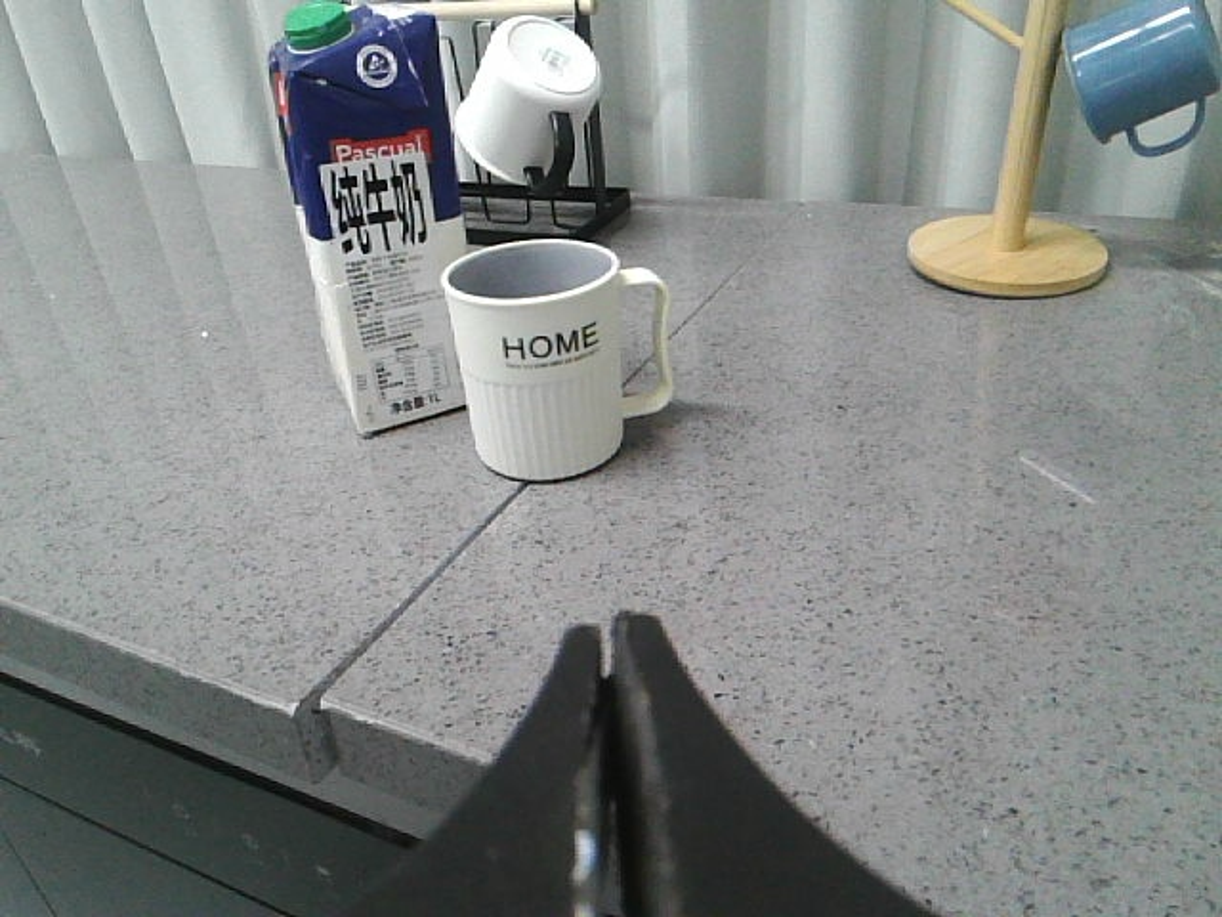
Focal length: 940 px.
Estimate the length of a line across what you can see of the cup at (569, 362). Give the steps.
True size ≈ 11.4 cm
Opposite edges: (544, 239), (591, 467)
Apparent size = sqrt((591 - 544)^2 + (467 - 239)^2) = 233 px
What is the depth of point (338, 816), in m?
0.364
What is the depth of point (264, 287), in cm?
73.4
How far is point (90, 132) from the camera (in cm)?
119.9
